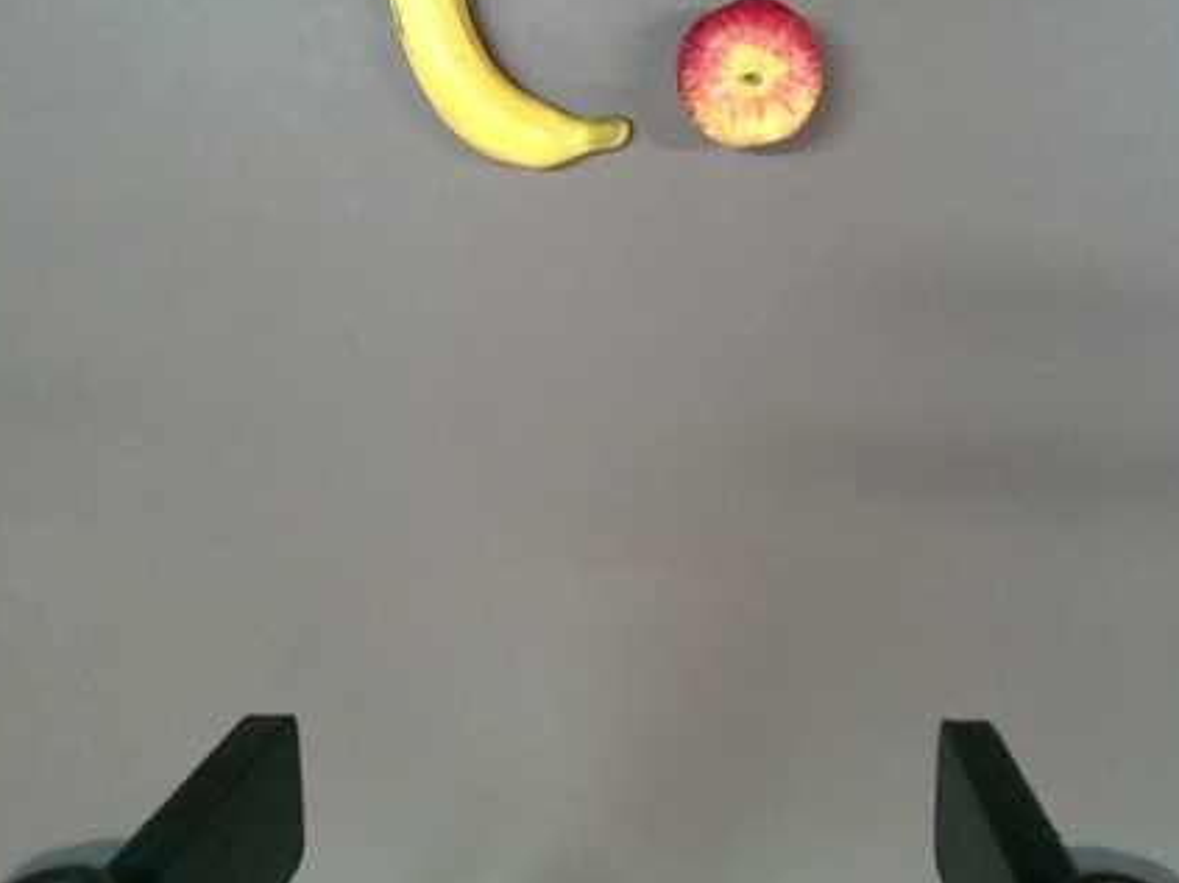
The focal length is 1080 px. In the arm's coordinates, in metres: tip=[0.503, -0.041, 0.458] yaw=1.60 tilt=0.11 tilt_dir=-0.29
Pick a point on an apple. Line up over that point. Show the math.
Apple: at (748, 57)
Going straight down, the gripper lands at: (695, 324)
Error right in the image ~ 0.031 m
Error up in the image ~ 0.142 m
Image right, in the arm's axes = (cos(yaw), sin(yaw)) = (cos(1.60), sin(1.60)) = (-0.029, 1.000)
Image up, in the arm's axes = (-sin(yaw), cos(yaw)) = (-1.000, -0.029)
Move = error right * image right + error up * image up = 0.031 * (-0.029, 1.000) + 0.142 * (-1.000, -0.029) = (-0.143, 0.027) m
Goal = tip + move = (0.503, -0.041) + (-0.143, 0.027) = (0.360, -0.014) m
Distance to move = sqrt((-0.143)**2 + 0.027**2) = 0.146 m
Lined up before the move (within 0.02 m)? 0.146 >= 0.02, so no
